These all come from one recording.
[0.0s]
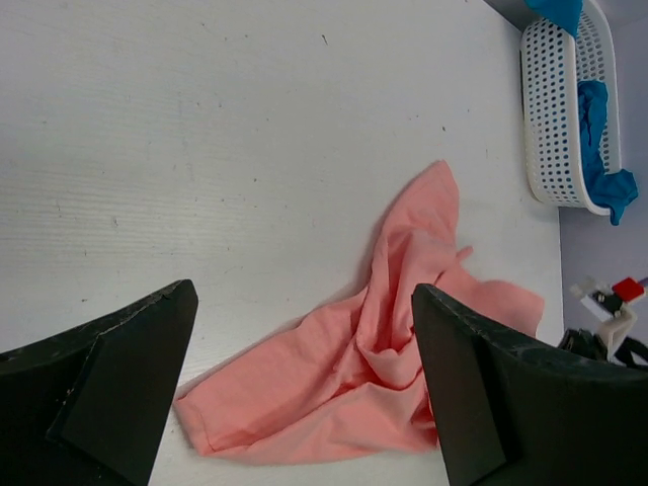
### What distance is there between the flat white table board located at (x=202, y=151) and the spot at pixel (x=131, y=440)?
Approx. 0.232 m

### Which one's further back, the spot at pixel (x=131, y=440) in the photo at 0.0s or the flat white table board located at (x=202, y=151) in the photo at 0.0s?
The flat white table board located at (x=202, y=151) in the photo at 0.0s

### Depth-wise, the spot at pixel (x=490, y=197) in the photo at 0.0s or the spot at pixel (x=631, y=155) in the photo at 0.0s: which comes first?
The spot at pixel (x=490, y=197) in the photo at 0.0s

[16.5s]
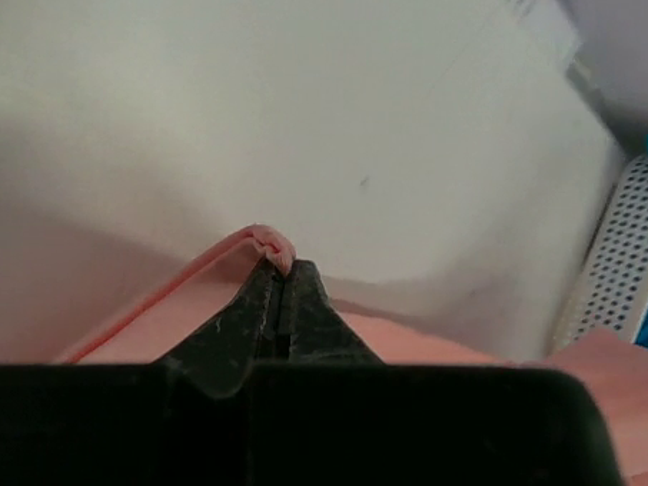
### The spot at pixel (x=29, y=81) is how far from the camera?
Approx. 0.214 m

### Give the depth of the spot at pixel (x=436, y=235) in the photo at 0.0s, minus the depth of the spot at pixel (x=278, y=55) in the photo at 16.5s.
0.182 m

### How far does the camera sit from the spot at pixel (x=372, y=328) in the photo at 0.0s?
Approx. 0.369 m

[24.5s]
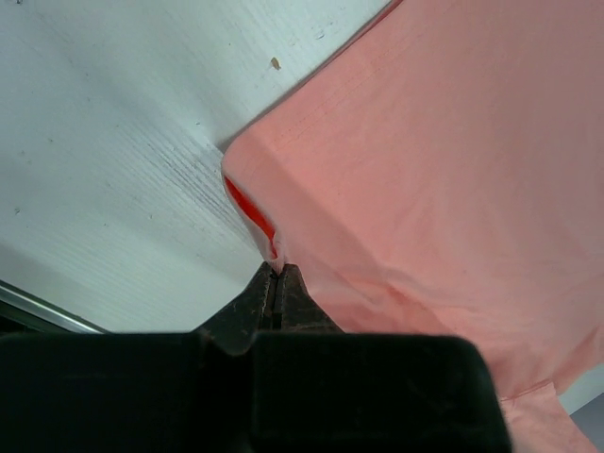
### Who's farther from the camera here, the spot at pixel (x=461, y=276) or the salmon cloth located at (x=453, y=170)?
The spot at pixel (x=461, y=276)

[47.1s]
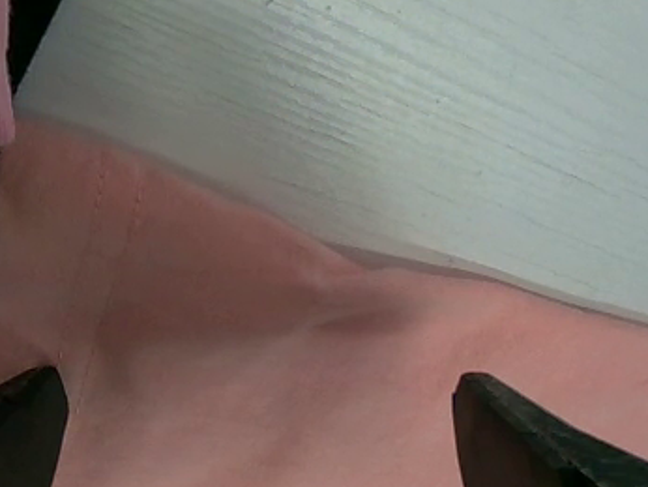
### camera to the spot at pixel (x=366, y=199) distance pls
Approx. 0.157 m

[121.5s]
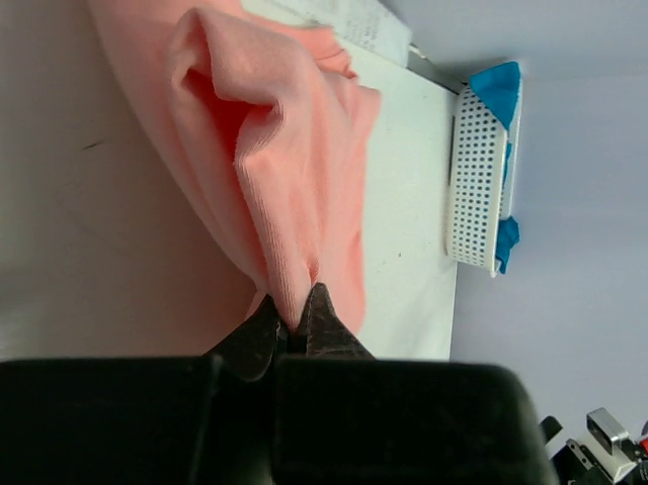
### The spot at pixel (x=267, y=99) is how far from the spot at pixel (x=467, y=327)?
Approx. 0.937 m

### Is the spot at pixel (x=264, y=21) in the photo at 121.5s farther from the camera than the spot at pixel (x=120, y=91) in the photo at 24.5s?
Yes

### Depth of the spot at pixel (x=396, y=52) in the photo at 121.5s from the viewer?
Approx. 0.438 m

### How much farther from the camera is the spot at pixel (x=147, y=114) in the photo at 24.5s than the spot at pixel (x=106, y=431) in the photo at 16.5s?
0.167 m

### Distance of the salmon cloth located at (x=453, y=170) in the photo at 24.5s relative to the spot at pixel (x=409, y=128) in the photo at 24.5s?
Approx. 0.058 m

